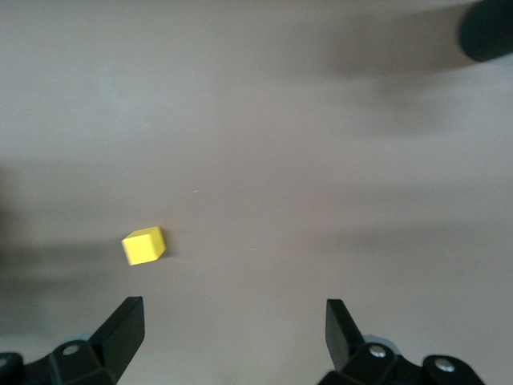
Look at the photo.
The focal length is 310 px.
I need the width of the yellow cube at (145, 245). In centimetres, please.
6.9 centimetres
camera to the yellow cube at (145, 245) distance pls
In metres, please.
0.533 metres
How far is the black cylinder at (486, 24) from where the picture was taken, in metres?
0.430 metres
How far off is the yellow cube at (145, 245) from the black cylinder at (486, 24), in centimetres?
61.6 centimetres
